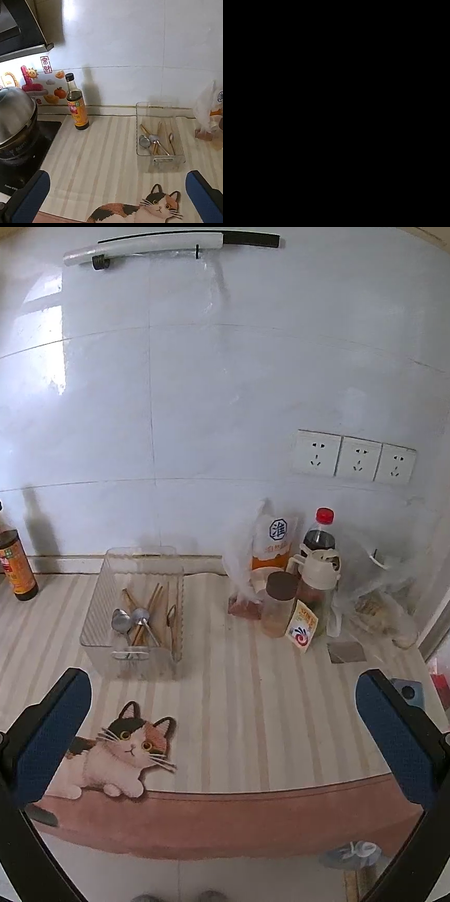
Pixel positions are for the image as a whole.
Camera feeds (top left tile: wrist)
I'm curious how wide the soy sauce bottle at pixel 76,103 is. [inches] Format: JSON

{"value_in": 2.5}

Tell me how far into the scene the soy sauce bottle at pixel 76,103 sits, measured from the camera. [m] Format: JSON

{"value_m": 0.603}

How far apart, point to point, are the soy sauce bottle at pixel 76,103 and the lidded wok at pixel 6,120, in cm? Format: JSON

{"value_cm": 26.8}

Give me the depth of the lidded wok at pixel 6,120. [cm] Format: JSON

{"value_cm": 47.2}

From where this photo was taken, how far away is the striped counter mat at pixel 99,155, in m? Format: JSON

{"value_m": 0.592}

